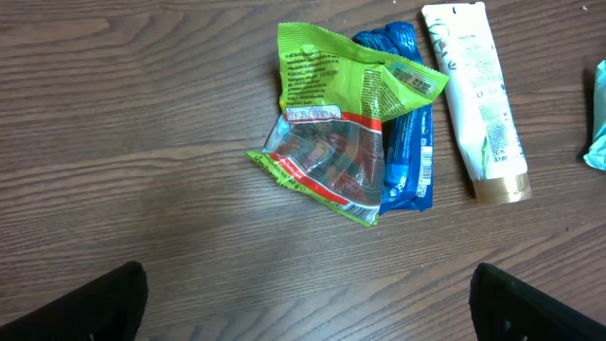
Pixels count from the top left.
Q: Let me know the depth of point column 448, row 56.
A: 30.5cm
Q: What is the direct line distance between the green snack bag at column 346, row 142 and the blue packet at column 408, row 142?
A: 5.8cm
Q: depth from camera for the white tube at column 478, row 95
A: 29.8cm
Q: Estimate the camera's range to the green snack bag at column 346, row 142.
A: 27.2cm
Q: Any idea how far point column 379, row 131 is from the white tube at column 478, row 95?
A: 12.9cm
Q: In the actual world, point column 386, row 69 is how far from point column 448, row 56?
A: 10.2cm
Q: Estimate the extra distance from the camera to point column 392, row 241 compared with point column 372, row 152.
A: 6.2cm
Q: Looking at this photo, what's the depth of the blue packet at column 408, row 142?
A: 27.8cm
